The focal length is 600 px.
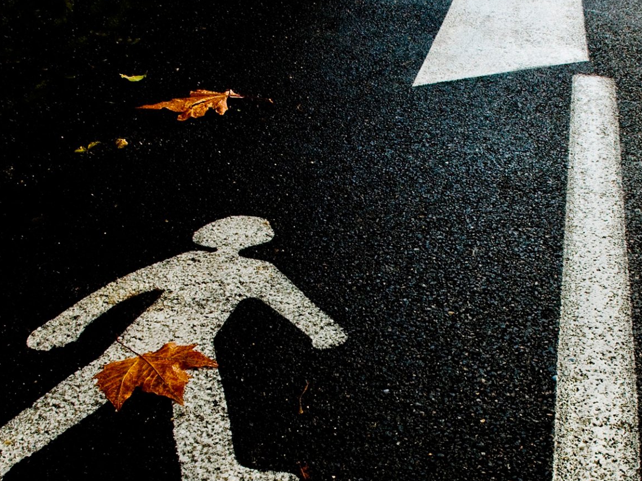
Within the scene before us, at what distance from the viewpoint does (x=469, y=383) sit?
5.20 feet

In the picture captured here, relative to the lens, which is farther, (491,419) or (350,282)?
(350,282)

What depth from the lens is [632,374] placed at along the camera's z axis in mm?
1550

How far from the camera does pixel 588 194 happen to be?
2.24 meters

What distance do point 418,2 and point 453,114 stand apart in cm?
163

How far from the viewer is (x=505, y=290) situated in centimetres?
186

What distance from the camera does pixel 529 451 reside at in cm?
141

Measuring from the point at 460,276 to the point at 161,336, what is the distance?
95 cm

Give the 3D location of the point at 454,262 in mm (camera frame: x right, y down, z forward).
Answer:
(453, 73, 1991)

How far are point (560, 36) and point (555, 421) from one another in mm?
2823

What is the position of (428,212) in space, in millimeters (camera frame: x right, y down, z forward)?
(404, -107, 2238)

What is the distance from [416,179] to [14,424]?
1.59 meters

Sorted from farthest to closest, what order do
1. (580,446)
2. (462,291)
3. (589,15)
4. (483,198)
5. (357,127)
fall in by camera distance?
1. (589,15)
2. (357,127)
3. (483,198)
4. (462,291)
5. (580,446)

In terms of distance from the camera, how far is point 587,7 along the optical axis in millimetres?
3974

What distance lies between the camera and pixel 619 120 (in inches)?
107

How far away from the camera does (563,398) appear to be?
1513 millimetres

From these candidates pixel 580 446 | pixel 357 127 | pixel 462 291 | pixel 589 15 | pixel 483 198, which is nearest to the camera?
pixel 580 446

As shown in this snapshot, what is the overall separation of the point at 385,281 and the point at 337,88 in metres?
1.49

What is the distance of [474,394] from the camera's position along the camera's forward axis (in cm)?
155

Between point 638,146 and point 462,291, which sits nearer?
point 462,291

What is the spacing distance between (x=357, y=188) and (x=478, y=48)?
1590 mm

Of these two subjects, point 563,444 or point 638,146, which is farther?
point 638,146

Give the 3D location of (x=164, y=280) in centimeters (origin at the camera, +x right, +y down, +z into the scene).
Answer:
(-51, 13, 206)
